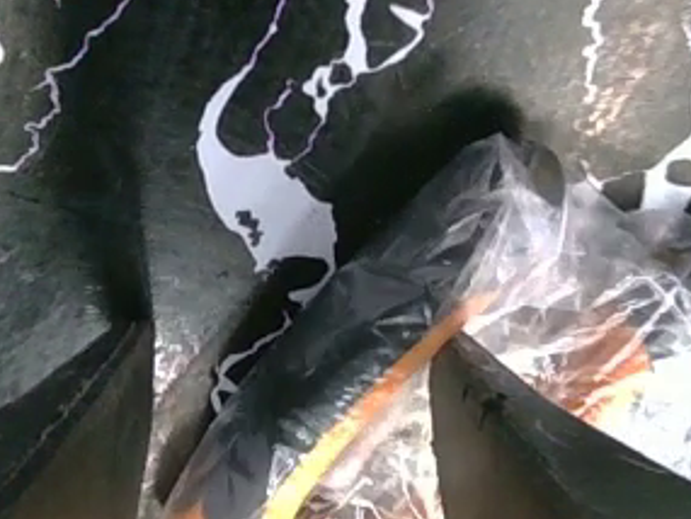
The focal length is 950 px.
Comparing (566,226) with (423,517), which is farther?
(423,517)

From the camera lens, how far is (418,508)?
0.158 meters

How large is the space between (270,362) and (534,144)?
54 millimetres

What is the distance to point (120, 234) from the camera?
0.138 metres

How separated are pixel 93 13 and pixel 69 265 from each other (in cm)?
4.0

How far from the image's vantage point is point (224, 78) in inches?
4.95

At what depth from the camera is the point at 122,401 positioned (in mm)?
124

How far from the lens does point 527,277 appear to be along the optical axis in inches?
5.26

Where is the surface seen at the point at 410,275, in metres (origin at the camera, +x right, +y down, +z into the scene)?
(0.009, 0.002, 0.135)

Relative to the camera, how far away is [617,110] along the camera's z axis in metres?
0.139

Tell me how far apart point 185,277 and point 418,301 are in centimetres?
3.6

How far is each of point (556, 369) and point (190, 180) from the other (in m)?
0.061

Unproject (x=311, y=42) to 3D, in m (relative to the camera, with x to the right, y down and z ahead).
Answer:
(-0.005, -0.029, 0.125)

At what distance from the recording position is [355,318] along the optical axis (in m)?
0.139

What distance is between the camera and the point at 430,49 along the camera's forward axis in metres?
0.128

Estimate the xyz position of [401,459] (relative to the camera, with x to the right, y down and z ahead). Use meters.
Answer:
(0.009, 0.032, 0.151)

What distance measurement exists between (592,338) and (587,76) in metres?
0.038

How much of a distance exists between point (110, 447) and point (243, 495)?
0.127 feet

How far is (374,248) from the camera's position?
14.3cm

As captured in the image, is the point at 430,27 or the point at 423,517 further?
the point at 423,517
